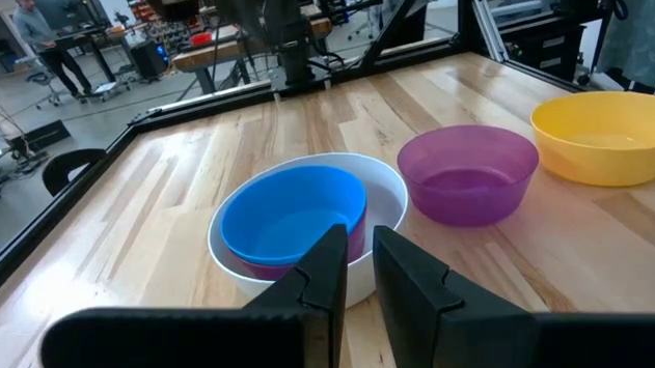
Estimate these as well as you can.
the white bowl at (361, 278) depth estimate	9.1 inches
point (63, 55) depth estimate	141.7 inches
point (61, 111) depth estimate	149.1 inches
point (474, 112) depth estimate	20.0 inches
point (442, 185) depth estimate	14.6 inches
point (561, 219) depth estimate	11.6 inches
